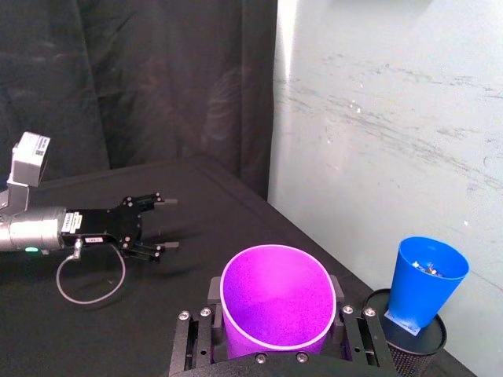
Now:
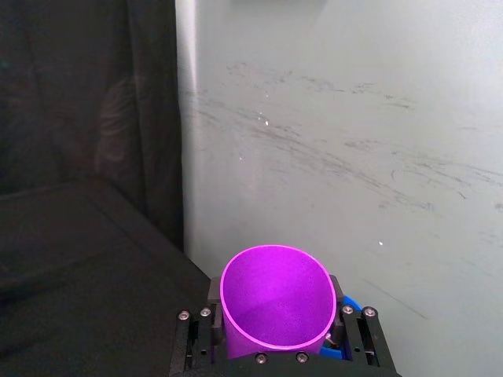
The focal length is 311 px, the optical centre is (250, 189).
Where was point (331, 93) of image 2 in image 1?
[428, 84]
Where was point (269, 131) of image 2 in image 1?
[361, 118]
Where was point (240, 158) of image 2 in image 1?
[329, 141]
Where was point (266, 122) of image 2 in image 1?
[358, 110]
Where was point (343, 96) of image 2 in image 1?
[440, 88]
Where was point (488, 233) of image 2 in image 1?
out of view
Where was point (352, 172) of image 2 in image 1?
[442, 157]
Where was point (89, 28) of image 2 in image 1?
[211, 28]
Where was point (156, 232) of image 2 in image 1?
[262, 200]
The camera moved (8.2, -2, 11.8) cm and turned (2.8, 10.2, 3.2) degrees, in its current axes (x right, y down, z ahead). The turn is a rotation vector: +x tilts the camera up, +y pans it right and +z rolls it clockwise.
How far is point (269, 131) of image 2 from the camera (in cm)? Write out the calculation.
Same point in image 1: (361, 118)
Lens distortion: small
Corrected for the turn = (361, 118) rotated by (-2.8, -10.2, -3.2) degrees = (298, 132)
Parallax in x = 298 − 269 = 29 px
Pixels from centre = 298 − 250 = 48 px
Depth = (focal length × move right − pixels from centre × move ahead) ÷ parallax = (311 × 8.2 − 48 × 11.8) ÷ 29 = (2550.2 − 566.4) ÷ 29 = 1983.8 ÷ 29 = 68.4 cm
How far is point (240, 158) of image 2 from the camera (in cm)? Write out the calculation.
Same point in image 1: (329, 141)
Lens distortion: small
Corrected for the turn = (329, 141) rotated by (-2.8, -10.2, -3.2) degrees = (269, 155)
Parallax in x = 269 − 240 = 29 px
Pixels from centre = 269 − 250 = 19 px
Depth = (focal length × move right − pixels from centre × move ahead) ÷ parallax = (311 × 8.2 − 19 × 11.8) ÷ 29 = (2550.2 − 224.2) ÷ 29 = 2326 ÷ 29 = 80.2 cm
